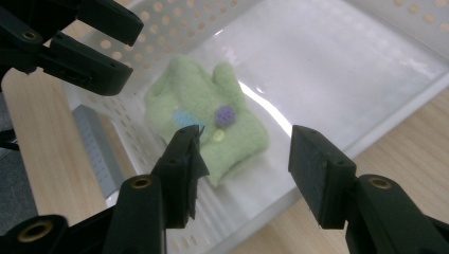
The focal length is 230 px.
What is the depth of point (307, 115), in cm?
21.3
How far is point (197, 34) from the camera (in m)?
0.26
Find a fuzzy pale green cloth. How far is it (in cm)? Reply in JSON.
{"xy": [192, 97], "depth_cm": 18.1}
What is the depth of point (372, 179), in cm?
6.7
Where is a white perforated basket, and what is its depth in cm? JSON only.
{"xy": [340, 61], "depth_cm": 22.3}
